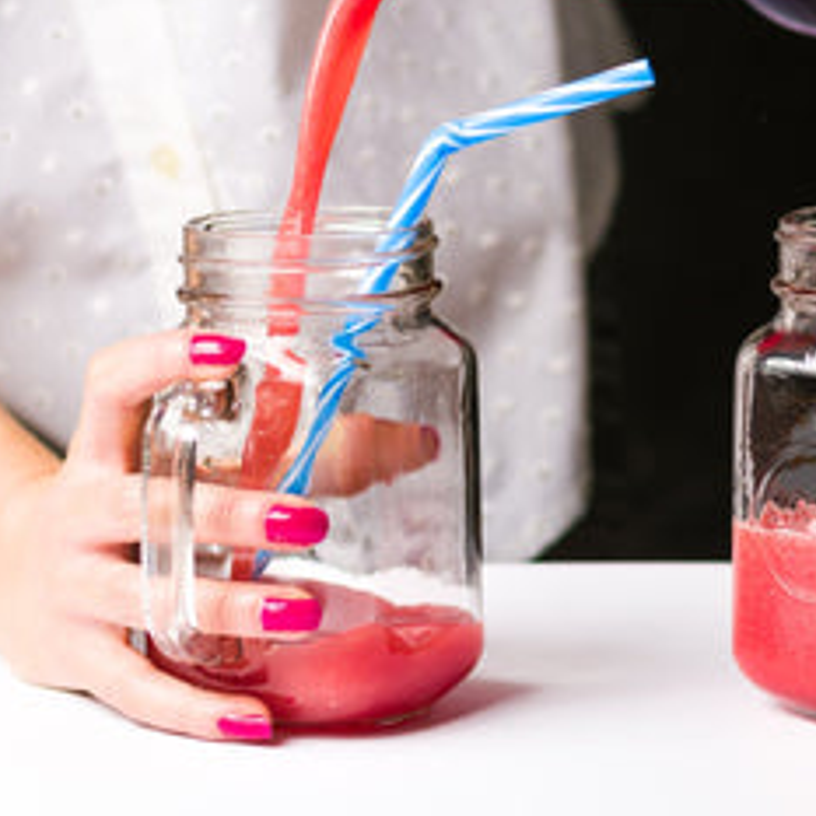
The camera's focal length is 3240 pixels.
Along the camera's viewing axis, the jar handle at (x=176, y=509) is 32 inches out.
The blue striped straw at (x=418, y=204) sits 33 inches from the camera.
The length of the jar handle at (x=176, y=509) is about 3 inches.
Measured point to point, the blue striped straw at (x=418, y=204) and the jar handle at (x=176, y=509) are 4 inches apart.
